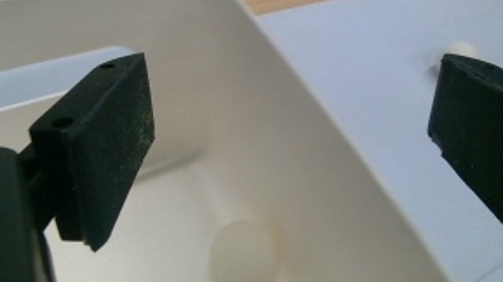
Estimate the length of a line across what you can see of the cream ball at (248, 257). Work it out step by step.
Real size ≈ 4.4 cm
Edges: (209, 257), (277, 257)
Size in the image = 277 - 209 = 68 px
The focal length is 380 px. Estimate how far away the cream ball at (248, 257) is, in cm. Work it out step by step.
Distance from the camera = focal length * real size / size in the image = 380 * 4.4 / 68 = 24.6 cm
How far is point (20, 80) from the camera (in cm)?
30.1
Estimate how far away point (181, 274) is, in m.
0.24
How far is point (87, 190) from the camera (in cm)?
7.4
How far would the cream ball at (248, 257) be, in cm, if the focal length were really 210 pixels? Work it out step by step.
Distance from the camera = focal length * real size / size in the image = 210 * 4.4 / 68 = 13.6 cm
